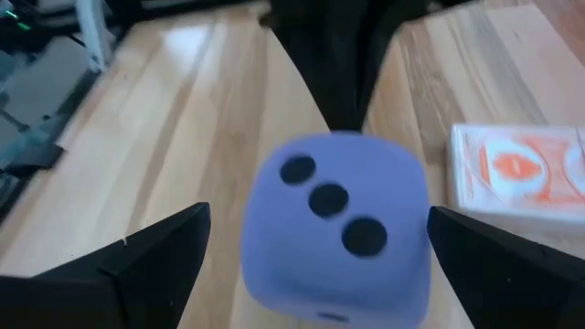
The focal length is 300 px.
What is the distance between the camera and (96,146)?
302mm

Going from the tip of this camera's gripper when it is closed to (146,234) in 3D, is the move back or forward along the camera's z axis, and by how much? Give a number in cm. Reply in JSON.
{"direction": "back", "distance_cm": 3.1}

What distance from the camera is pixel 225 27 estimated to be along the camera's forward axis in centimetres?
38.8

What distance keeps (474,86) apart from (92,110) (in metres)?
0.394

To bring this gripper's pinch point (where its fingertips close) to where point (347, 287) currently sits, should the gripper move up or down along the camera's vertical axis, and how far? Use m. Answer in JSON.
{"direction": "down", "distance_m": 0.025}

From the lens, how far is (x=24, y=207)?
0.894ft

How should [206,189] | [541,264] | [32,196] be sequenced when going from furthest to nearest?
[32,196] > [206,189] > [541,264]

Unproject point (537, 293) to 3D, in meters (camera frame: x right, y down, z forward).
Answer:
(0.054, 0.028, 0.065)

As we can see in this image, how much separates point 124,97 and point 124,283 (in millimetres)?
341

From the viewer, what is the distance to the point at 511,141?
0.622 feet

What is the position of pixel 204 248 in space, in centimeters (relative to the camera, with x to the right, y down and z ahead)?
(-3.0, 2.8, 10.1)

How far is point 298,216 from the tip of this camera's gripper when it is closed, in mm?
17

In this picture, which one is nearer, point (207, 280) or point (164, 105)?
point (207, 280)

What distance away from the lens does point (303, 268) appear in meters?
0.111

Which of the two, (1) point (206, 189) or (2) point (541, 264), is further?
(1) point (206, 189)

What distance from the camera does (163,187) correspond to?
25.3cm

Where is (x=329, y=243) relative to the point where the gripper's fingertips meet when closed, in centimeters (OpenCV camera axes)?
(0.4, 1.1, 0.5)

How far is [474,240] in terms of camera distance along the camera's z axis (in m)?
0.083

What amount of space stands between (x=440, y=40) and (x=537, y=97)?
102 millimetres

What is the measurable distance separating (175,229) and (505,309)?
0.287 ft

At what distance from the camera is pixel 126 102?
335 mm

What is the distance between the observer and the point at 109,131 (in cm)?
31.2

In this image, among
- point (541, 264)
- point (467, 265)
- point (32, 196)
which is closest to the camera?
point (541, 264)

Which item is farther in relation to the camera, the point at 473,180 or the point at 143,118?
the point at 143,118

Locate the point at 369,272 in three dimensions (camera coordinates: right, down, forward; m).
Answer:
(0.028, 0.038, 0.106)

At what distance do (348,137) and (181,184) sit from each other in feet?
0.541
